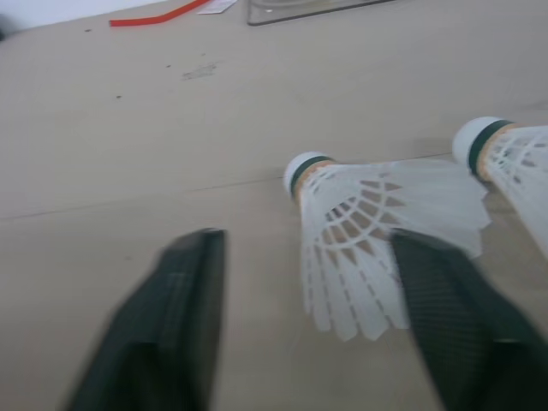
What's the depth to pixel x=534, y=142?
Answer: around 123 millimeters
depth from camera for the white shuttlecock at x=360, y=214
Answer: around 140 millimeters
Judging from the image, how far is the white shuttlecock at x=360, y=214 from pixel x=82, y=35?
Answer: around 448 millimeters
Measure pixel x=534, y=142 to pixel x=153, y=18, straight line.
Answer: around 416 millimeters
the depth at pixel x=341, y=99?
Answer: around 203 millimeters
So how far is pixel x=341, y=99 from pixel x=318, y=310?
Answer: around 137 millimeters
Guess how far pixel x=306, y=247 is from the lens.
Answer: around 136 millimeters
